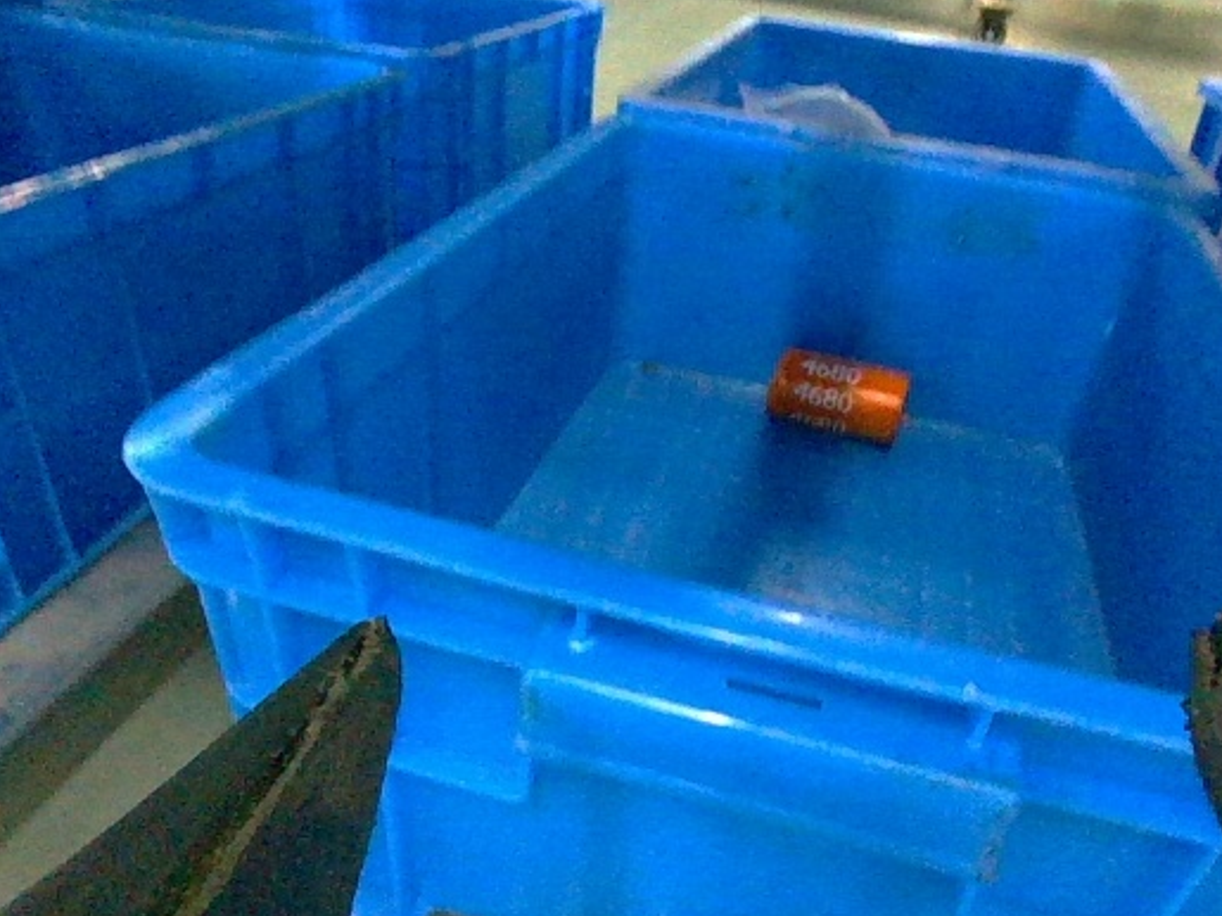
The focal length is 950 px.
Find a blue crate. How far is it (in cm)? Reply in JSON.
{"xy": [772, 53], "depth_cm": 86.2}
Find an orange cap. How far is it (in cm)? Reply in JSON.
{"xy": [829, 392], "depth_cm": 56.5}
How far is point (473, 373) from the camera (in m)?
0.395
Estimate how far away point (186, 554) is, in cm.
22.7
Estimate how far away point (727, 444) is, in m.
0.561
